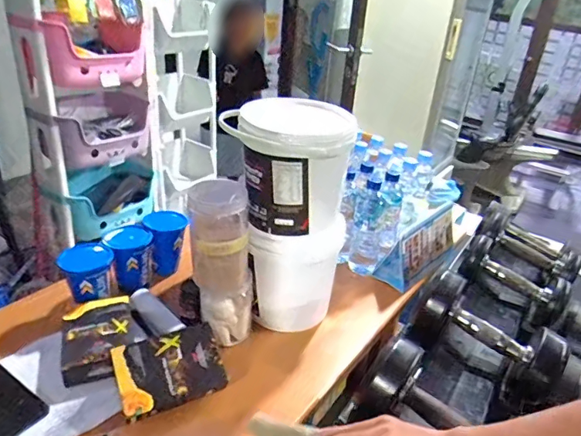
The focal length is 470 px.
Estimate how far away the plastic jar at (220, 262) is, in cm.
77.9
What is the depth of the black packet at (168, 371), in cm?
70.7
